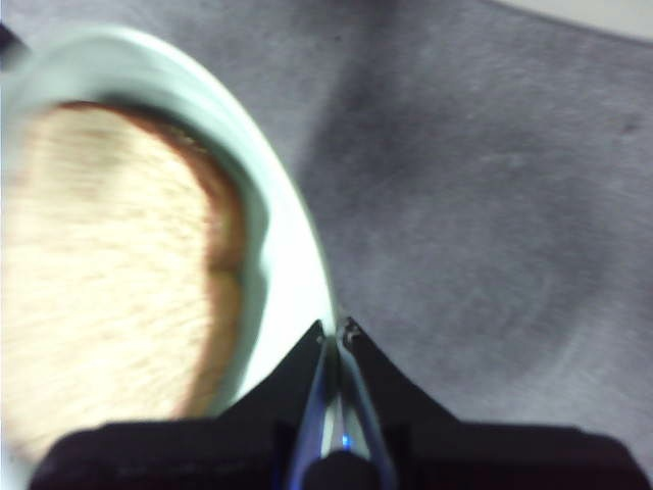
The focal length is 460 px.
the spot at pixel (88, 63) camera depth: 0.16 m
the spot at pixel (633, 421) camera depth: 0.22 m
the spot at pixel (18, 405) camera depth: 0.19 m
